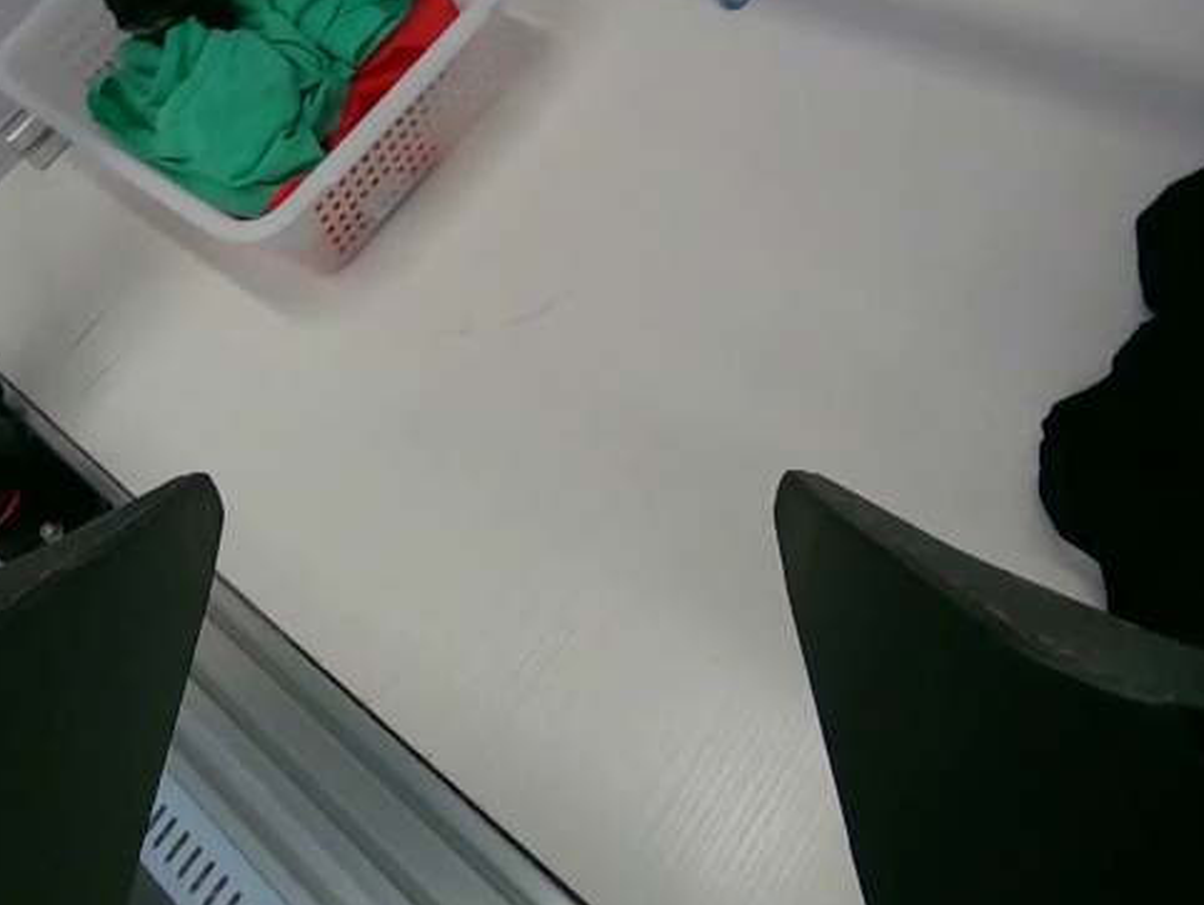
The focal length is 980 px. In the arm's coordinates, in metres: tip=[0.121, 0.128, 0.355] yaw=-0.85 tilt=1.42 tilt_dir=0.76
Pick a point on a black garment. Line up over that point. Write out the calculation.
Black garment: at (1167, 468)
Spot straight below the gripper: (714, 800)
Error right in the image ≈ 0.204 m
Error up in the image ≈ 0.111 m
Image right, in the arm's axes = (cos(yaw), sin(yaw)) = (cos(-0.85), sin(-0.85)) = (0.660, -0.751)
Image up, in the arm's axes = (-sin(yaw), cos(yaw)) = (0.751, 0.660)
Move = error right × image right + error up × image up = 0.204 × (0.660, -0.751) + 0.111 × (0.751, 0.660) = (0.218, -0.080) m
Target = tip + move = (0.121, 0.128) + (0.218, -0.080) = (0.339, 0.048) m
Length of the move = √(0.218² + (-0.080)²) = 0.232 m
Lined up to begin with (within 0.02 m)? 0.232 ≥ 0.02, so no
